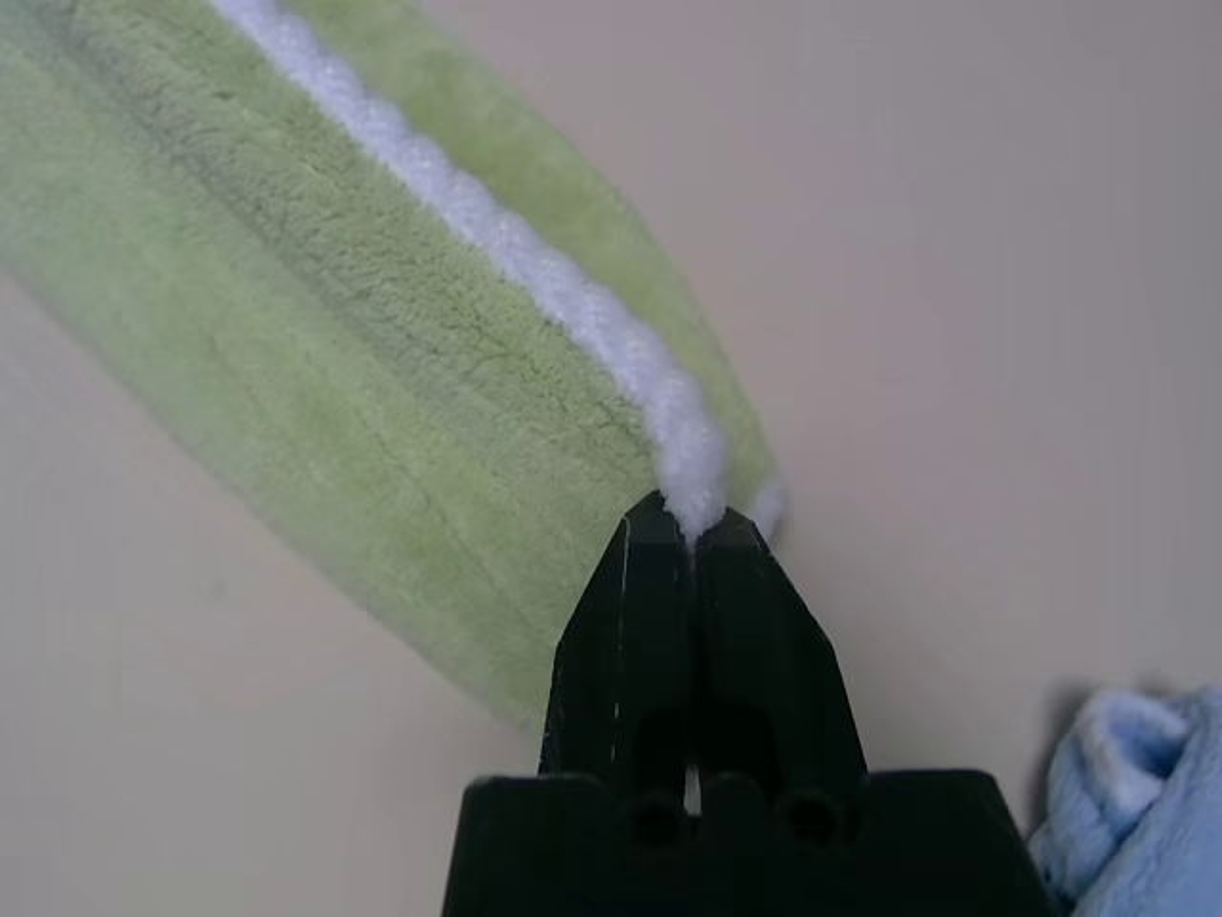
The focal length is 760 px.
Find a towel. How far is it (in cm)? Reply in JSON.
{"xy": [363, 281], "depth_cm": 15.9}
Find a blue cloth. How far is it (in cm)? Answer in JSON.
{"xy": [1127, 845], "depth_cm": 15.8}
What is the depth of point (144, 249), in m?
0.161
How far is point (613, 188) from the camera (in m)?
0.217
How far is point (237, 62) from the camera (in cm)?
16.1
